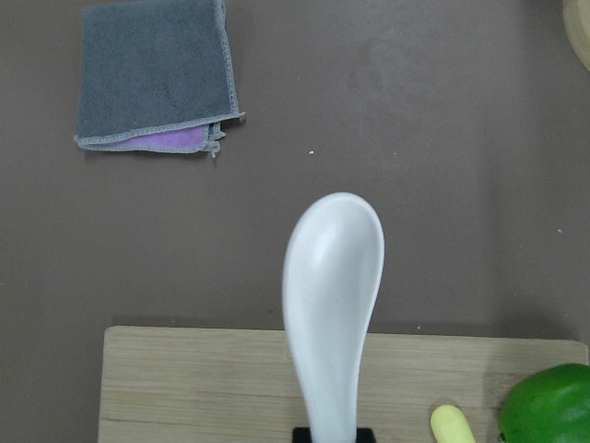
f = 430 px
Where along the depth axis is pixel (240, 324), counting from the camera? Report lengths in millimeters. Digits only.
316
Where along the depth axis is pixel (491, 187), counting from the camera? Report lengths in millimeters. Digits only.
304
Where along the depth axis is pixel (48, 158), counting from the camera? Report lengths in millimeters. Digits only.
355
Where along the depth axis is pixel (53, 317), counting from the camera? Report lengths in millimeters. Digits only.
338
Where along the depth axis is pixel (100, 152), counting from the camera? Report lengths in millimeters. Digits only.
349
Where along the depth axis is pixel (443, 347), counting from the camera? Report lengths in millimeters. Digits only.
280
